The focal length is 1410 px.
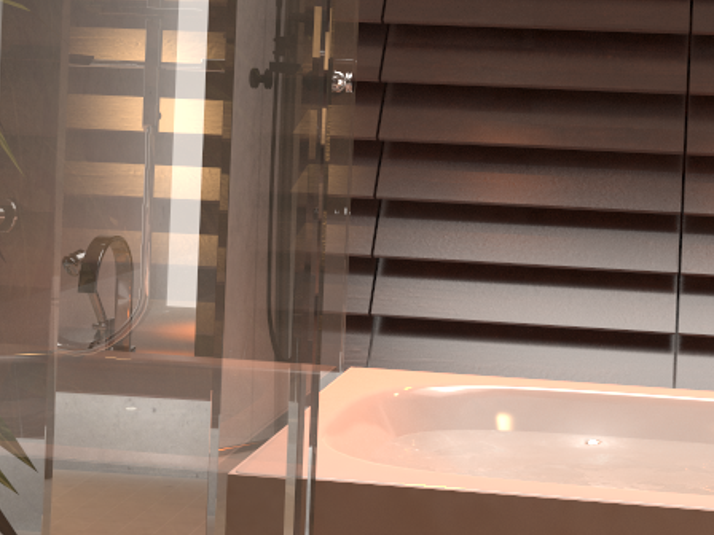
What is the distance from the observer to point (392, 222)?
15.1ft

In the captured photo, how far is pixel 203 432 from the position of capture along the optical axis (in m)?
0.43

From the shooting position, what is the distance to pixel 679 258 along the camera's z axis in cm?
455

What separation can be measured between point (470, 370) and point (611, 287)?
52 cm

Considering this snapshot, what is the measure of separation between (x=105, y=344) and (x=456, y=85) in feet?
14.0

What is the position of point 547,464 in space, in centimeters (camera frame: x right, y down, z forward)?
(35, 36, 263)

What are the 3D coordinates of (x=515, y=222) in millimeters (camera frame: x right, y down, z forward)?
(511, -146, 4543)

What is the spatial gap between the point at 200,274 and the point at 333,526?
5.88 feet

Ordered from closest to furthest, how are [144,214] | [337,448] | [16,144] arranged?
1. [16,144]
2. [144,214]
3. [337,448]

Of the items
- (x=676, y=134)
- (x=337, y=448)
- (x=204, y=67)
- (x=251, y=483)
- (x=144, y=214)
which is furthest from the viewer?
(x=676, y=134)

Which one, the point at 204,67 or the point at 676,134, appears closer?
the point at 204,67

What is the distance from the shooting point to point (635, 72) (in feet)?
14.3

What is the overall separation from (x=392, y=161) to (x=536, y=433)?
188cm

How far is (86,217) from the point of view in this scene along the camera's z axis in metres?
0.34

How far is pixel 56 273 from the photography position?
32cm

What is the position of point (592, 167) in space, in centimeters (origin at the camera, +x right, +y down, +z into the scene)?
(75, -32, 447)

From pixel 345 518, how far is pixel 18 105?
1.91 meters

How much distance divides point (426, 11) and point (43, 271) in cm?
425

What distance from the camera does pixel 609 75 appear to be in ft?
14.4

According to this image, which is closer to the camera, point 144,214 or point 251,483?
point 144,214

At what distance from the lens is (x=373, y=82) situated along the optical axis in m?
4.63

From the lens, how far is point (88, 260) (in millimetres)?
339

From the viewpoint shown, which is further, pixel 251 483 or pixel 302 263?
pixel 302 263
